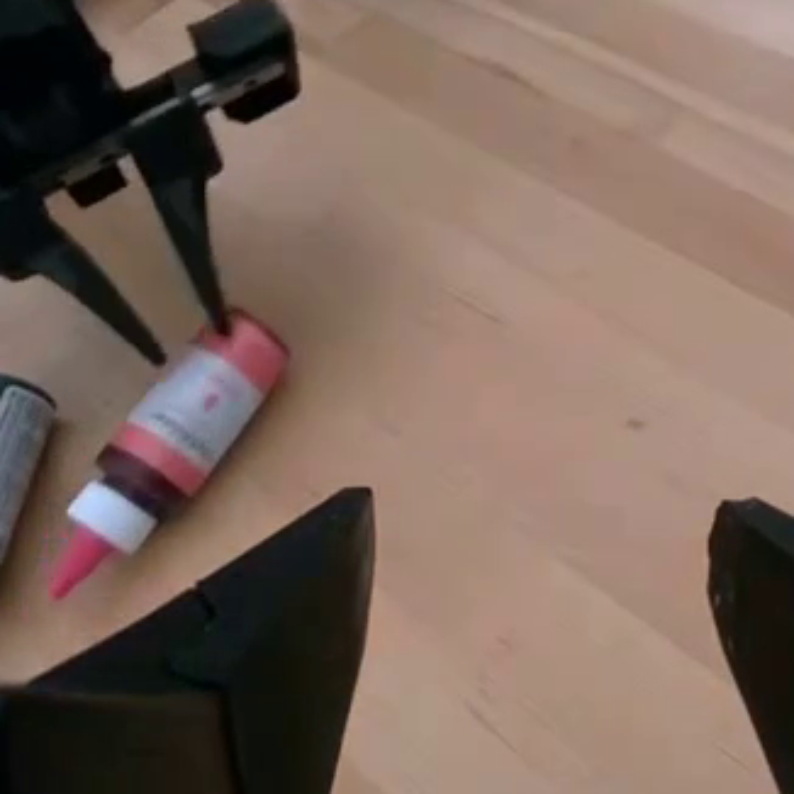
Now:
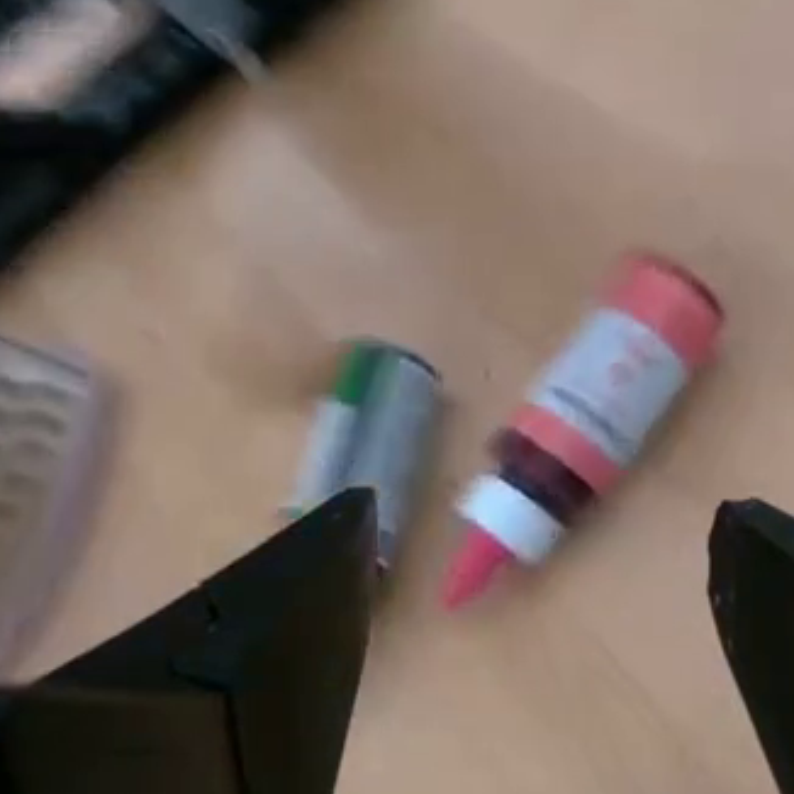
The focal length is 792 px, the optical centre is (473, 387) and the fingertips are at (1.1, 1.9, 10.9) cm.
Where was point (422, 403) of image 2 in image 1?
[39, 425]
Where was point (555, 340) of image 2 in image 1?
[156, 374]
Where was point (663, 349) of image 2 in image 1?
[243, 380]
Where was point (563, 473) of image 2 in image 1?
[159, 480]
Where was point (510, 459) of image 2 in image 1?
[115, 470]
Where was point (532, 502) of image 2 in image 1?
[132, 505]
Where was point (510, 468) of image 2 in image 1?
[114, 478]
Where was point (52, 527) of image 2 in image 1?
out of view
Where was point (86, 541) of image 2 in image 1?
out of view
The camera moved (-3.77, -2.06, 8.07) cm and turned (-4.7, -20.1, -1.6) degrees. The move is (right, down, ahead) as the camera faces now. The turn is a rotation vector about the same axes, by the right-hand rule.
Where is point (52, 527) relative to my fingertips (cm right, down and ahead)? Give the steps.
In image 1: out of view, so can't triangulate
Depth by eye: about 30.9 cm
Right of the camera: about -16.6 cm
Down from the camera: about 5.5 cm
Offset = (right, down, depth) - fingertips = (-16.6, 5.5, 30.9) - (1.1, 1.9, 10.9) = (-17.7, 3.6, 20.0) cm
If I closed now, would that point be between the fingertips? no
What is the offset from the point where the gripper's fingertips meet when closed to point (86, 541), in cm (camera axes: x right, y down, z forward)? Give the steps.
In image 1: out of view, so can't triangulate
Depth by eye: about 31.4 cm
Right of the camera: about -15.5 cm
Down from the camera: about 6.2 cm
Offset = (right, down, depth) - fingertips = (-15.5, 6.2, 31.4) - (1.1, 1.9, 10.9) = (-16.6, 4.3, 20.5) cm
If I closed now, would that point be between the fingertips? no
